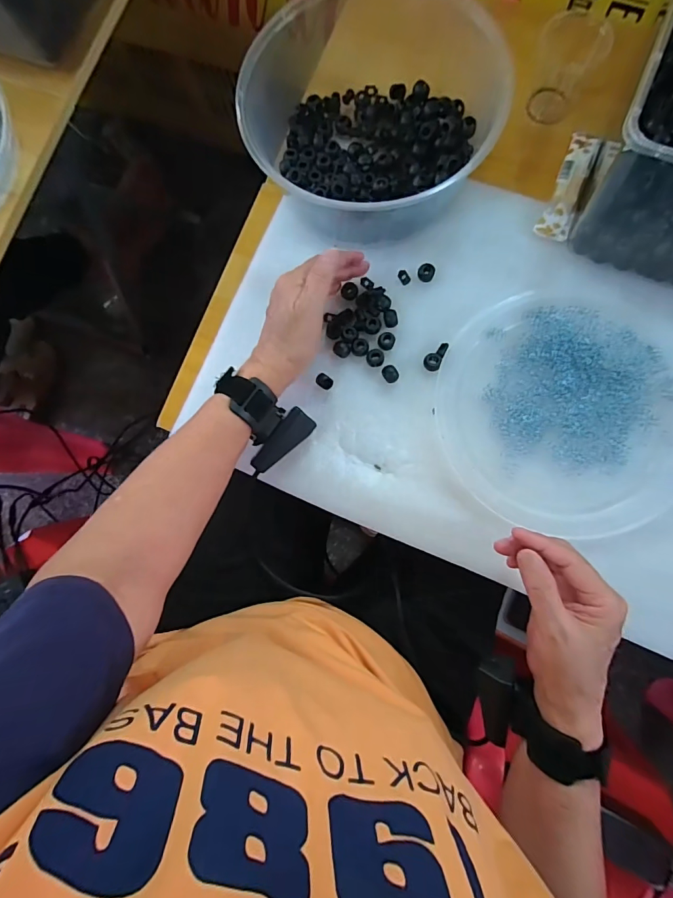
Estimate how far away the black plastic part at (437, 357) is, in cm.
42.0
